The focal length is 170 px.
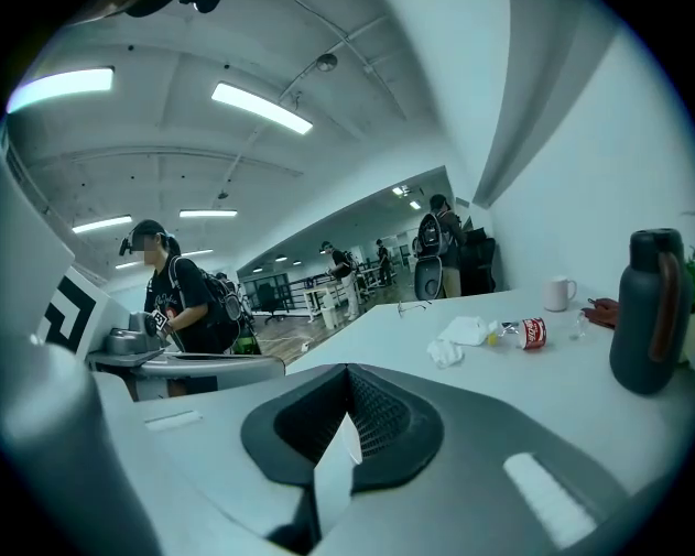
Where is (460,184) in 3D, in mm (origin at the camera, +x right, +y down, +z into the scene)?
(1509, -1253, 1800)

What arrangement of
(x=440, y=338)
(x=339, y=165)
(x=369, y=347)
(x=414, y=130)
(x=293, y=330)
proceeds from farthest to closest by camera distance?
(x=293, y=330) > (x=339, y=165) > (x=414, y=130) > (x=369, y=347) > (x=440, y=338)

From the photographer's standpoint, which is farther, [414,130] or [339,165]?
[339,165]

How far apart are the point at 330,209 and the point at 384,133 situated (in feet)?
5.381

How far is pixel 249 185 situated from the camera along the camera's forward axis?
9.512 ft

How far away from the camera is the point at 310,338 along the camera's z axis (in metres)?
2.623

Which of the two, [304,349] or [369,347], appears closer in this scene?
[369,347]

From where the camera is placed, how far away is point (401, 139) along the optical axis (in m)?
2.079

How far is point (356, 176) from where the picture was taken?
2629 mm

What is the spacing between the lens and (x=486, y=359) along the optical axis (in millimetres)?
266

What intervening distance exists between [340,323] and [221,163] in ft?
10.838

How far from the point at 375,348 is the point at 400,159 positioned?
274.3cm

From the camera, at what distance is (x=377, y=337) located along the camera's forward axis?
1.798 ft

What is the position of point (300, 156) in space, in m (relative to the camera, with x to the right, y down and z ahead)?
(-0.888, -2.278, 2.672)

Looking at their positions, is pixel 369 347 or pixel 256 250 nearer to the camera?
pixel 369 347

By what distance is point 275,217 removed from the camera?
3966 millimetres

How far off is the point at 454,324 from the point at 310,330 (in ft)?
9.329

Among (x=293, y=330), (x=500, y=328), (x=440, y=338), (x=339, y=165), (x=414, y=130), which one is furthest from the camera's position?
(x=293, y=330)

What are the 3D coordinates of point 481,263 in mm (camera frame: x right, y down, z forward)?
(1475, -161, 1537)

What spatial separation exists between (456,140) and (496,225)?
1008mm

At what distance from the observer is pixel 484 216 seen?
1653 millimetres

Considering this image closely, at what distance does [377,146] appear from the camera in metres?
2.307

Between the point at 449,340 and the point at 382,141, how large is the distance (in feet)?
9.974
